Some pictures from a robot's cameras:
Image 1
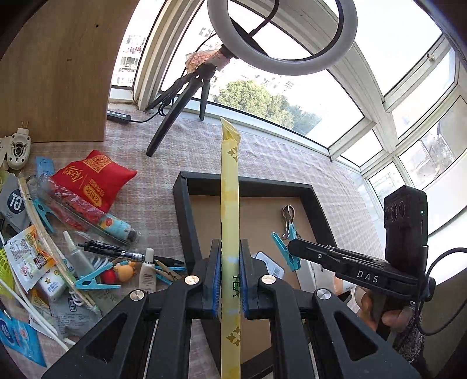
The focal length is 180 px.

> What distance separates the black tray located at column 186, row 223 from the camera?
22.6 cm
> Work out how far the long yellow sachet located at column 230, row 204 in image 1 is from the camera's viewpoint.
11.4 cm
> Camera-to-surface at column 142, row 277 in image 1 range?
18.6 cm
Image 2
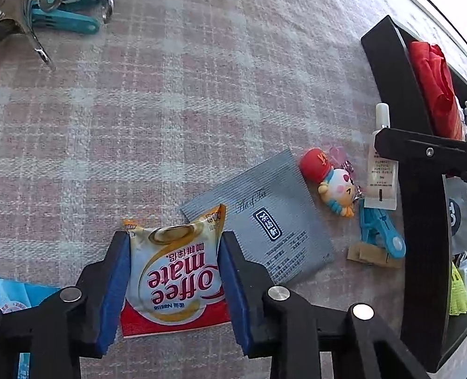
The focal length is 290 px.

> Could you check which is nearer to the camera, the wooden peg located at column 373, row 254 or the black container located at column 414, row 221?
The wooden peg
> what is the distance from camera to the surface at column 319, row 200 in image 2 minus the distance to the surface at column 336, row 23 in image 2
-6.4 cm
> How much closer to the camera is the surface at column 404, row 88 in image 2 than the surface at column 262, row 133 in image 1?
34.1 cm
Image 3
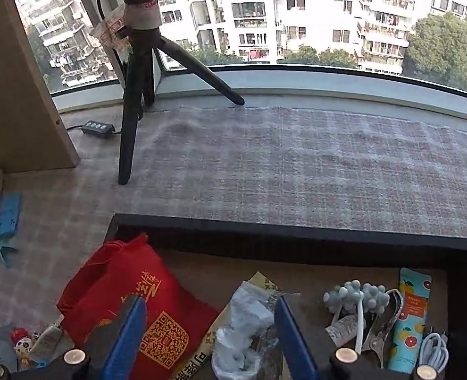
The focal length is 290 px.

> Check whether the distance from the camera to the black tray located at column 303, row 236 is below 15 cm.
No
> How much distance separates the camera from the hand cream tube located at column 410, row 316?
20.6 cm
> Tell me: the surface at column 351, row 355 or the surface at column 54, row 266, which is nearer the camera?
The surface at column 351, row 355
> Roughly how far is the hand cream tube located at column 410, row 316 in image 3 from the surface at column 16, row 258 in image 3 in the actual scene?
46.1 cm
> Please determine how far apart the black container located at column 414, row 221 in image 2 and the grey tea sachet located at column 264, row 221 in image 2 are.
15.6 cm
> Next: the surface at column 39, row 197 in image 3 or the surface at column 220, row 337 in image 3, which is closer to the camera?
The surface at column 220, row 337 in image 3
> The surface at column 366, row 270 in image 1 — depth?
10.1 cm
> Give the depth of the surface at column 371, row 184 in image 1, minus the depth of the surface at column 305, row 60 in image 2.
102.2 cm
